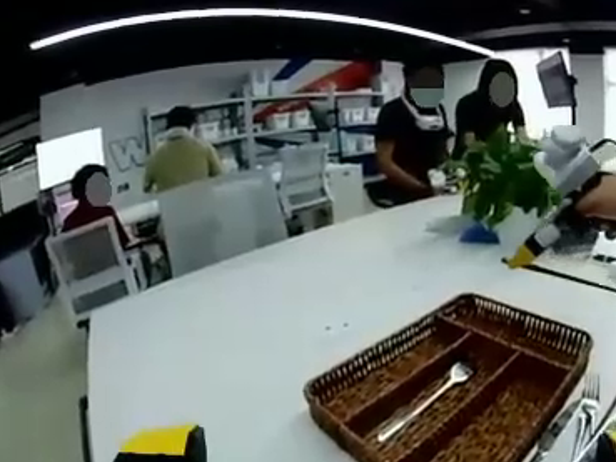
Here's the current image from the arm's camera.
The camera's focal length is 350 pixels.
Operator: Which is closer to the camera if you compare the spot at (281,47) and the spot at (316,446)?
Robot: The spot at (316,446).
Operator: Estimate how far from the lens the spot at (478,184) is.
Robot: 84.1 cm.
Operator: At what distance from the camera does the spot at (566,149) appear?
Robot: 30.8 cm.
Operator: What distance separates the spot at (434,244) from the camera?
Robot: 96.9 cm.
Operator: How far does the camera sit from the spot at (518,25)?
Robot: 393.0 cm.
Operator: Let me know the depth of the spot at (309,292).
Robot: 80.7 cm.
